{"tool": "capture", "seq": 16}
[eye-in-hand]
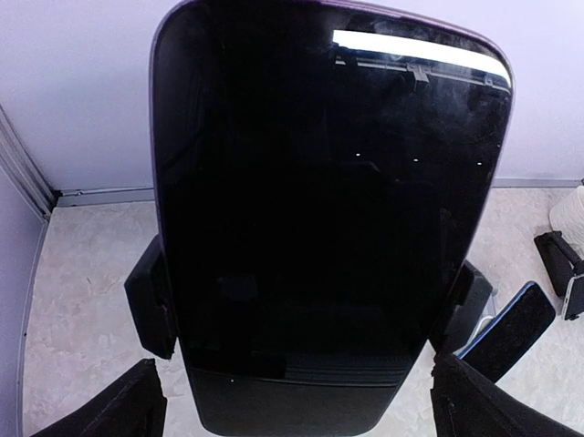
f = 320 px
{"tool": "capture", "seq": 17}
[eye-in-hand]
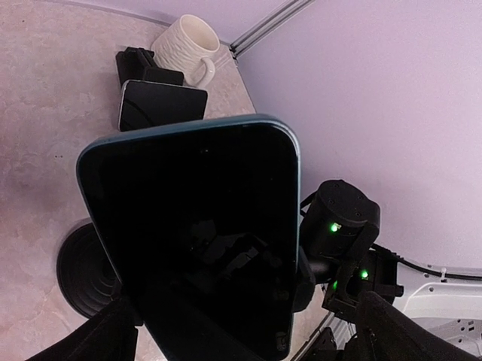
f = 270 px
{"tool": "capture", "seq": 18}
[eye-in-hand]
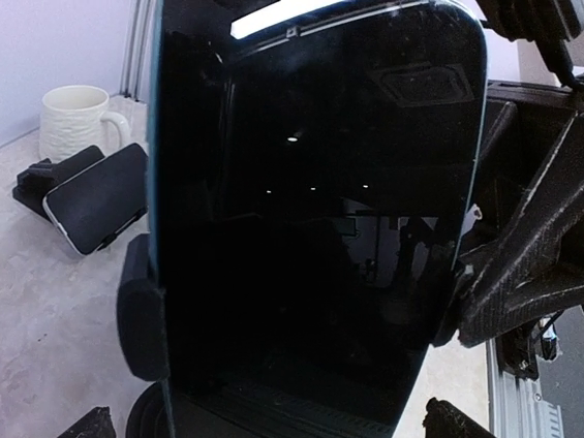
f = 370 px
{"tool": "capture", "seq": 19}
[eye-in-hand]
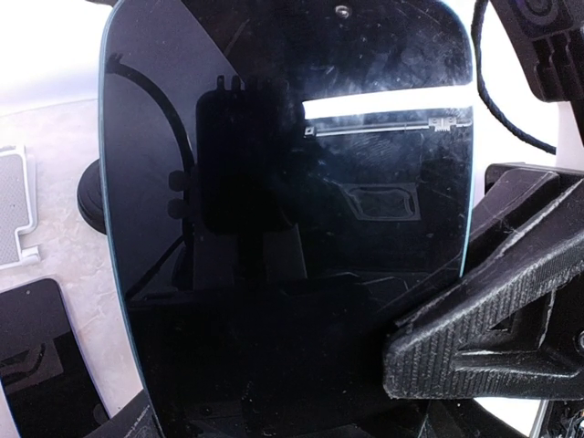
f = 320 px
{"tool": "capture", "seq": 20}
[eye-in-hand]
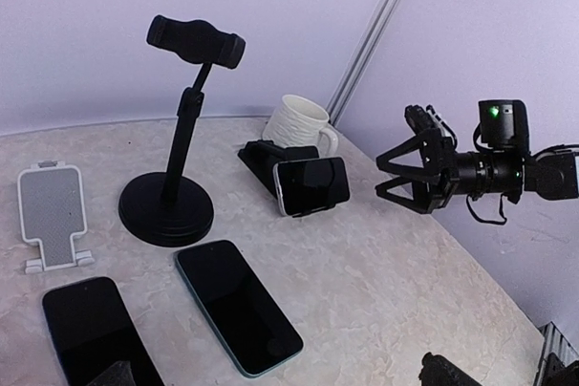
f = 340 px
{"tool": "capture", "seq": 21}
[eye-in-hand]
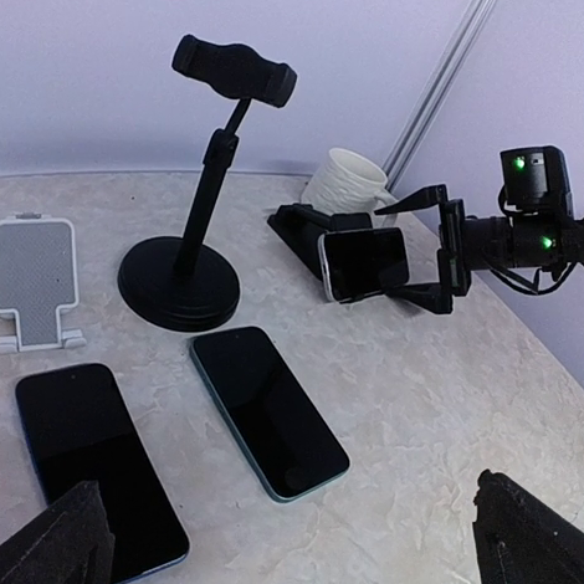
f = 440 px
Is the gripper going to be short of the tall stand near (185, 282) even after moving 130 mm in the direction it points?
Yes

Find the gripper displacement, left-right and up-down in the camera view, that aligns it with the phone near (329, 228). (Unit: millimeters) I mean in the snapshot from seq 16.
Right by 8 mm, then up by 50 mm

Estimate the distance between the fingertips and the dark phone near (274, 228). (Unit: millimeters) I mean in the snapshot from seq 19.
Approximately 64 mm

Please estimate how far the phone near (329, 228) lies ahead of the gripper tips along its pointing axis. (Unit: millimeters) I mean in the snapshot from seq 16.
Approximately 8 mm

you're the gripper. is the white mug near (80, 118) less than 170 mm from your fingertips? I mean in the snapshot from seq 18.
No

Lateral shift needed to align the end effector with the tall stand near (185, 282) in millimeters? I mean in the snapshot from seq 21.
Left by 87 mm

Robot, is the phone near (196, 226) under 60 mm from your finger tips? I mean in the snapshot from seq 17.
Yes

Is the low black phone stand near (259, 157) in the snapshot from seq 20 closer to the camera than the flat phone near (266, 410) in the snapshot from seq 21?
No

